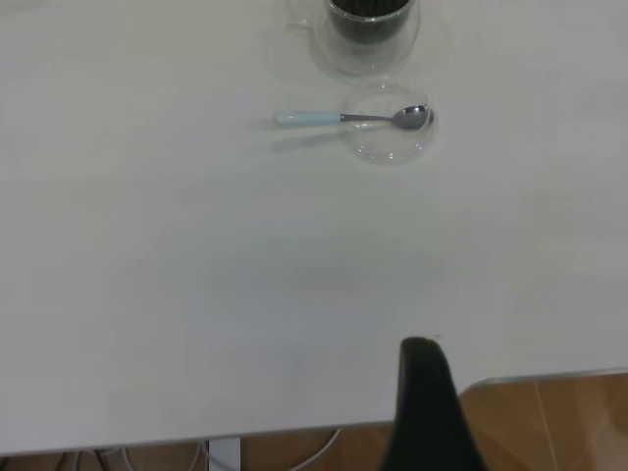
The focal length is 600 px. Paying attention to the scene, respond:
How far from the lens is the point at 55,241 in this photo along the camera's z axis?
1.686 ft

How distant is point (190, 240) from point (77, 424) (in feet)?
0.543

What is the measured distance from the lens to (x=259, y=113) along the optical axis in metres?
0.570

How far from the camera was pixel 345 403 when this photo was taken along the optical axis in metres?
0.450

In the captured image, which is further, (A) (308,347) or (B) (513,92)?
(B) (513,92)

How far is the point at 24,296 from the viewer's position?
0.493 m

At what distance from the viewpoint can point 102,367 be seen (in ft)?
1.531

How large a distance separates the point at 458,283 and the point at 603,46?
11.77 inches

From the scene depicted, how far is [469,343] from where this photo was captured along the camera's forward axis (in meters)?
0.468

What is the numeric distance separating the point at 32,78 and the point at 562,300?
0.528 metres

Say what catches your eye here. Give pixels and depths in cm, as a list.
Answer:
- blue spoon (339, 118): 56.4 cm

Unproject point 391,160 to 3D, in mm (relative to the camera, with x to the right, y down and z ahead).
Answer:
(64, -75, 544)

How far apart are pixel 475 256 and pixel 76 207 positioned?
1.133 feet

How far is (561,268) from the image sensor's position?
49.5 centimetres

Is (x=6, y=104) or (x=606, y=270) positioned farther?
(x=6, y=104)

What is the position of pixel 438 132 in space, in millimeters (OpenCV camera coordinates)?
(108, -102, 556)

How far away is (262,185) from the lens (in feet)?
1.754

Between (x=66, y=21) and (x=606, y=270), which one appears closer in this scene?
(x=606, y=270)
